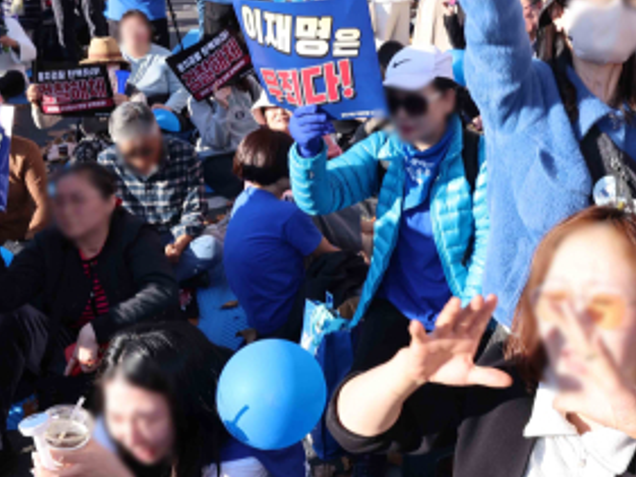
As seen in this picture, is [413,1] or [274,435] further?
[413,1]

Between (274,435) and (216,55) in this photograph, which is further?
(216,55)

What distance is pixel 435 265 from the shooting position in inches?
120

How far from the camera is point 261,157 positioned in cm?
374

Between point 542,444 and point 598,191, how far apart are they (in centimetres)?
60

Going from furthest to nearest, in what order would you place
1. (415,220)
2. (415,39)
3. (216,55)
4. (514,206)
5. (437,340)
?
1. (415,39)
2. (216,55)
3. (415,220)
4. (514,206)
5. (437,340)

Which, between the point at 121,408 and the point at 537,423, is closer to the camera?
the point at 537,423

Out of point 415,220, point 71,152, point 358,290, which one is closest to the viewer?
point 415,220

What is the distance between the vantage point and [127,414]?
87.9 inches

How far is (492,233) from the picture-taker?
7.20ft

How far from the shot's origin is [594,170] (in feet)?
6.71

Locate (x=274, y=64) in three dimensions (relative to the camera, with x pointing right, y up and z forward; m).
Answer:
(-0.16, 0.69, 3.58)

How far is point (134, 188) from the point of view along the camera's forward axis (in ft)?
15.5

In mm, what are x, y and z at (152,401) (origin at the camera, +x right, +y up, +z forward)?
(-401, -401, 2357)

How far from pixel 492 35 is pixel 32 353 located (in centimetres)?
257

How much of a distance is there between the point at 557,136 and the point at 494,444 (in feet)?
2.28

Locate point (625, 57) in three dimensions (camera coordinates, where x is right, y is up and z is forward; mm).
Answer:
(721, 423, 2024)

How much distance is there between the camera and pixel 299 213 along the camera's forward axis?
376cm

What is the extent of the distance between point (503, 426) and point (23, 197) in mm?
3565

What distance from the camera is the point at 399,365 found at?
5.41ft

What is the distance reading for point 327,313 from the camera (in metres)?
3.44

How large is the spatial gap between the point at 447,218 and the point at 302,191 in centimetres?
47

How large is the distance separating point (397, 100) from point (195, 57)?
6.51 feet
